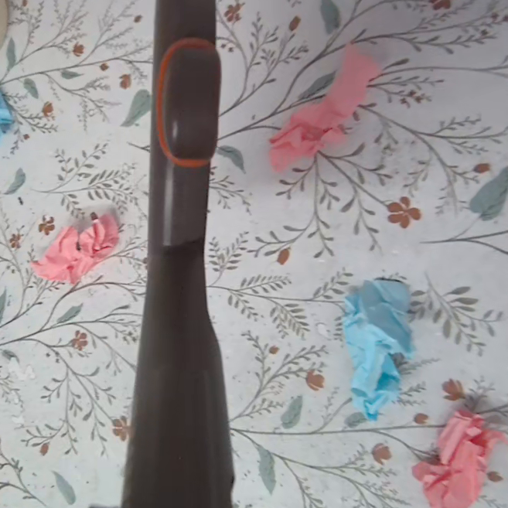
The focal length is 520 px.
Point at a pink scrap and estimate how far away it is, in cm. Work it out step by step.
Pixel: (449, 479)
Edge pixels: (429, 504), (486, 428)
Span in the image = √((486 − 429)² + (504 − 428)²) = 95 px
Physical span ≈ 5.2 cm
Distance from the camera = focal length × physical span / span in the image = 520 × 5.2 / 95 = 28.5 cm
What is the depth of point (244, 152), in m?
0.37
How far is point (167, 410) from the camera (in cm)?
9.6
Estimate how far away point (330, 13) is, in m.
0.35
